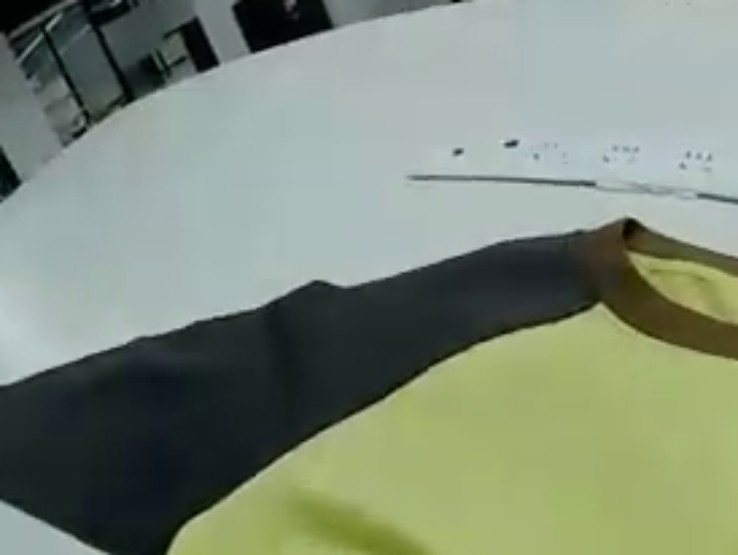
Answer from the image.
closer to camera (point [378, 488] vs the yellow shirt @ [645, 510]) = The yellow shirt @ [645, 510].
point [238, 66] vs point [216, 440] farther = Point [238, 66].
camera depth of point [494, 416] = 17.5 cm.
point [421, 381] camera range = 20.2 cm.
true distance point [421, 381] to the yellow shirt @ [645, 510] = 9.4 cm.
